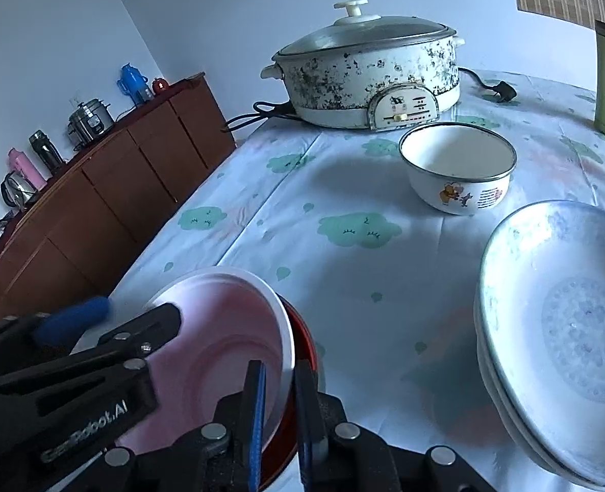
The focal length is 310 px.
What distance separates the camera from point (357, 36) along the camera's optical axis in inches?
14.26

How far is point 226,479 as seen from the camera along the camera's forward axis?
5.8 cm

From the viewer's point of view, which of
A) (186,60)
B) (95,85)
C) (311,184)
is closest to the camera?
(311,184)

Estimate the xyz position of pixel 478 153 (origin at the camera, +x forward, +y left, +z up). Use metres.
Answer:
(0.259, -0.169, 0.093)

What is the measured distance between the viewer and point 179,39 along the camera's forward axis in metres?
1.889

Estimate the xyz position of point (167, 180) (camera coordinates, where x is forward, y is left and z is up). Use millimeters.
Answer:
(1967, 906, 466)

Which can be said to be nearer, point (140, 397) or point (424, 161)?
point (140, 397)

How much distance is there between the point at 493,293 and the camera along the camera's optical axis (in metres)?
0.138

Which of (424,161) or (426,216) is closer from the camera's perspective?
(426,216)

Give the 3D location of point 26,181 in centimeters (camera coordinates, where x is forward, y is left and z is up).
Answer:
(124.4, 154.3, 44.4)

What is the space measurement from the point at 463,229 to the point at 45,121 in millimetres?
2278

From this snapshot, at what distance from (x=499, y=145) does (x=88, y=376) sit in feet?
1.065

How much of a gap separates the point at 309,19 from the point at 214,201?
1773 mm

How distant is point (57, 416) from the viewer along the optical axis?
2.20 inches

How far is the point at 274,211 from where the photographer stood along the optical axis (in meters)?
0.319

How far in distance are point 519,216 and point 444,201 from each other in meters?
0.078

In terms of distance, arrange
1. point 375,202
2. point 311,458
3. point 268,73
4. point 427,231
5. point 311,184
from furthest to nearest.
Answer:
point 268,73, point 311,184, point 375,202, point 427,231, point 311,458

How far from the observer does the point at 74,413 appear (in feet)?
0.198

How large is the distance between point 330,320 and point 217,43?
232.3 centimetres

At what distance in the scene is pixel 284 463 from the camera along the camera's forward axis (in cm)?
9.5

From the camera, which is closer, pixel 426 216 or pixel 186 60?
pixel 426 216

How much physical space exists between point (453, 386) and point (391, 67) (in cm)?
33.7

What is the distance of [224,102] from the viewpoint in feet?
7.387
